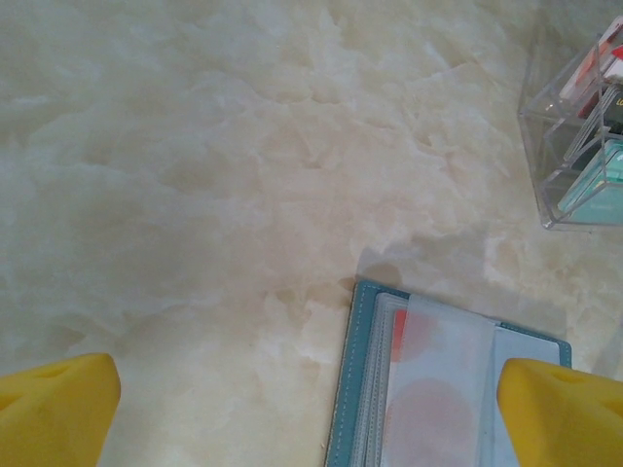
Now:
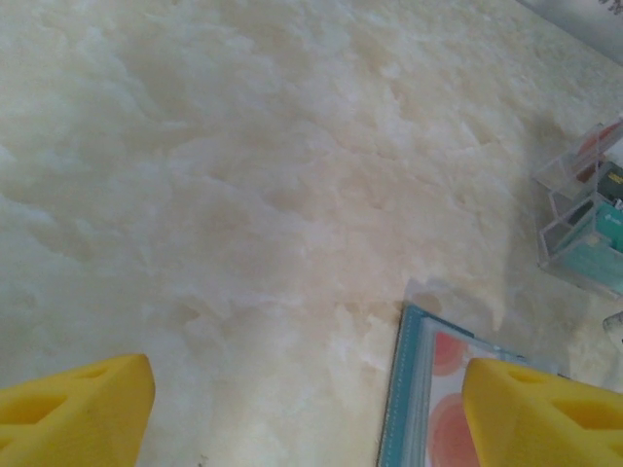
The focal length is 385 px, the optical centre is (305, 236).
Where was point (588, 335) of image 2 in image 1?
[587, 280]
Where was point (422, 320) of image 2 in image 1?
[379, 297]
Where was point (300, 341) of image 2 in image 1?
[219, 347]
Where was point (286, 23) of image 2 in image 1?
out of view
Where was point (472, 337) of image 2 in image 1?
[443, 308]
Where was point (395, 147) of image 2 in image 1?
[336, 87]
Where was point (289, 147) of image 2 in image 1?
[192, 108]
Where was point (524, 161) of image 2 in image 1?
[508, 81]
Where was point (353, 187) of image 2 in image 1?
[281, 146]
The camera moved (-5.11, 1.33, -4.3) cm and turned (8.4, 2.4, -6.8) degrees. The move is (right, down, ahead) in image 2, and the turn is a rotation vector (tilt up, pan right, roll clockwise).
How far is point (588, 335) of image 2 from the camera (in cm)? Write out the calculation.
Same point in image 1: (587, 280)
Lens distortion: small
Corrected for the turn = (587, 280) rotated by (-8.4, -2.4, 6.8) degrees = (561, 369)
Disparity in y = 369 - 335 = 34 px
Pixels from centre = 369 - 236 = 133 px
Depth = (focal length × move down - pixels from centre × move ahead) / disparity = (385 × 1.33 - 133 × (-4.3)) / 34 = (512.05 - (-571.9)) / 34 = 1083.95 / 34 = 31.9 cm
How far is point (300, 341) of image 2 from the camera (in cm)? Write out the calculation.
Same point in image 1: (219, 347)
Lens distortion: small
Corrected for the turn = (219, 347) rotated by (-8.4, -2.4, 6.8) degrees = (180, 400)
Disparity in x = 180 - 300 = -120 px
Pixels from centre = 180 - 305 = -125 px
Depth = (focal length × move right - pixels from centre × move ahead) / disparity = (385 × (-5.11) - (-125) × (-4.3)) / (-120) = (-1967.35 - 537.5) / (-120) = -2504.85 / (-120) = 20.9 cm
